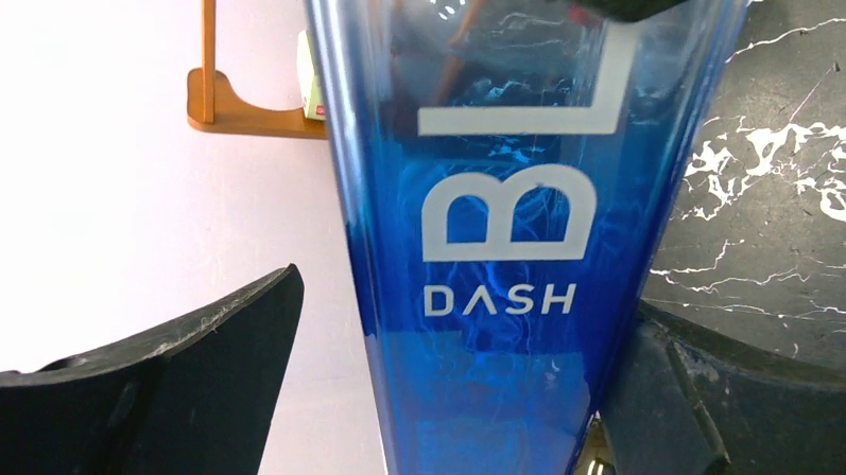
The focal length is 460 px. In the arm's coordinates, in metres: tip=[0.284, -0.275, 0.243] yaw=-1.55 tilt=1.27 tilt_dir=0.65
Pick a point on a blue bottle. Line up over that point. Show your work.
Blue bottle: at (517, 106)
Spot straight below the gripper: (794, 258)
Error right in the picture ~ 0.081 m, after correcting for the viewing angle (in raw pixels, the point is left of the landing spot)
Error up in the picture ~ 0.034 m
Picture right, in the arm's axes = (cos(yaw), sin(yaw)) = (cos(-1.55), sin(-1.55)) = (0.021, -1.000)
Picture up, in the arm's axes = (-sin(yaw), cos(yaw)) = (1.000, 0.021)
Move = error right * picture right + error up * picture up = 0.081 * (0.021, -1.000) + 0.034 * (1.000, 0.021) = (0.036, -0.080) m
Goal = tip + move = (0.284, -0.275) + (0.036, -0.080) = (0.320, -0.355) m
Distance to move = sqrt(0.036**2 + (-0.080)**2) = 0.088 m
Lined up before moving (within 0.02 m)? 0.088 >= 0.02, so no
